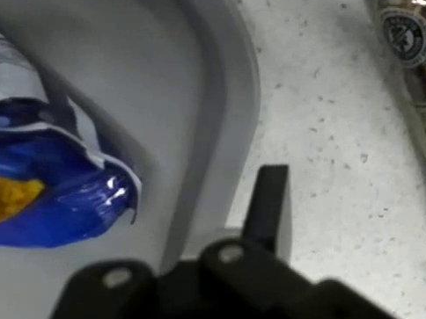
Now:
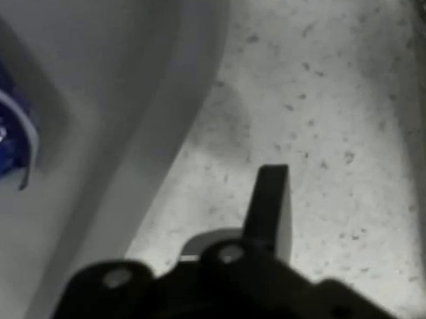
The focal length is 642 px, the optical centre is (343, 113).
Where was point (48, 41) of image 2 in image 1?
[133, 114]
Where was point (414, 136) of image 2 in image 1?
[409, 134]
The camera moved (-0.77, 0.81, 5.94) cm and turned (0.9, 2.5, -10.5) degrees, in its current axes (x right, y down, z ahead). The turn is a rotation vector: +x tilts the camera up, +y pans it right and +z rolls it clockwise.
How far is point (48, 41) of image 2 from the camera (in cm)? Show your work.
In image 1: (133, 114)
Lens distortion: small
Without the rotation = (133, 114) rotated by (-0.9, -2.5, 10.5) degrees = (104, 83)
Shift in x = 104 − 48 = 56 px
Pixels from centre = 104 − 343 = -239 px
Depth = (focal length × move right − pixels from centre × move ahead) ÷ shift = (642 × (-0.77) − (-239) × 5.94) ÷ 56 = (-494.34 − (-1419.66)) ÷ 56 = 925.32 ÷ 56 = 16.5 cm
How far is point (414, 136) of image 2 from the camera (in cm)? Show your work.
In image 1: (409, 134)
Lens distortion: small
Without the rotation = (409, 134) rotated by (-0.9, -2.5, 10.5) degrees = (375, 153)
Shift in x = 375 − 414 = -39 px
Pixels from centre = 375 − 343 = 32 px
Depth = (focal length × move right − pixels from centre × move ahead) ÷ shift = (642 × (-0.77) − 32 × 5.94) ÷ (-39) = (-494.34 − 190.08) ÷ (-39) = -684.42 ÷ (-39) = 17.5 cm
